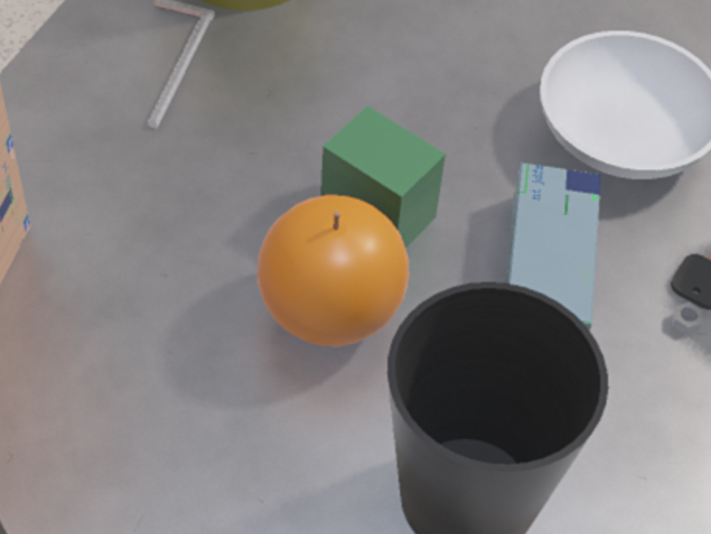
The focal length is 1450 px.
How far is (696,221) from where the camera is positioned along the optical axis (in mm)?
721

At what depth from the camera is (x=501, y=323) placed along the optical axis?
22.84 inches

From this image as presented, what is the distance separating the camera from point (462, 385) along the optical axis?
0.609m

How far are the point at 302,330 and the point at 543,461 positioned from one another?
0.501 feet

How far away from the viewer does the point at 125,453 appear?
0.629 metres

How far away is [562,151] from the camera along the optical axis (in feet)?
2.442

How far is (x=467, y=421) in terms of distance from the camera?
0.627 metres

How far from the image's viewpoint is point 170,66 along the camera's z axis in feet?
2.512

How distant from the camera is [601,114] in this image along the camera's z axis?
2.480 ft

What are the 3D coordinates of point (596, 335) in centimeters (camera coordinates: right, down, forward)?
(11.3, 3.2, 67.8)

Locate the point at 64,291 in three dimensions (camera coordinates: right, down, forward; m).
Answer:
(-0.135, 0.011, 0.678)

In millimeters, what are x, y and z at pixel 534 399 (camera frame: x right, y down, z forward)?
(74, 55, 600)

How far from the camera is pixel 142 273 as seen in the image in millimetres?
686

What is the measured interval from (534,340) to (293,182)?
190mm
